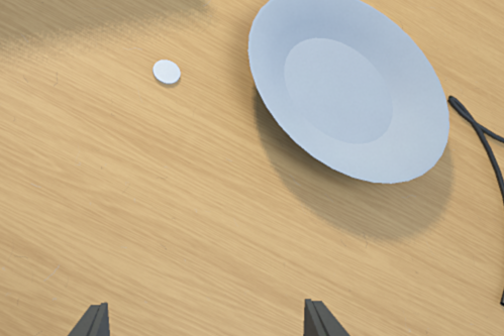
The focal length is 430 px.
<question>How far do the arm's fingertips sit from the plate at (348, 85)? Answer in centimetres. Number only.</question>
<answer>26.7</answer>
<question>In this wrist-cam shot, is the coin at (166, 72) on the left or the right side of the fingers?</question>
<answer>left</answer>
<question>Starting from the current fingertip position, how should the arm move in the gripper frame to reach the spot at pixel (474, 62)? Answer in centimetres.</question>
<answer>27.1 to the right; 6.0 up; 31.7 forward</answer>
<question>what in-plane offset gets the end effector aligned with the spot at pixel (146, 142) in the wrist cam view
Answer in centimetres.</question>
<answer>3.6 to the left; 1.9 up</answer>
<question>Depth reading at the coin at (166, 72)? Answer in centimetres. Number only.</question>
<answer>30.5</answer>
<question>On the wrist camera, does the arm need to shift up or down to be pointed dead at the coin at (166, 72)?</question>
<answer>up</answer>
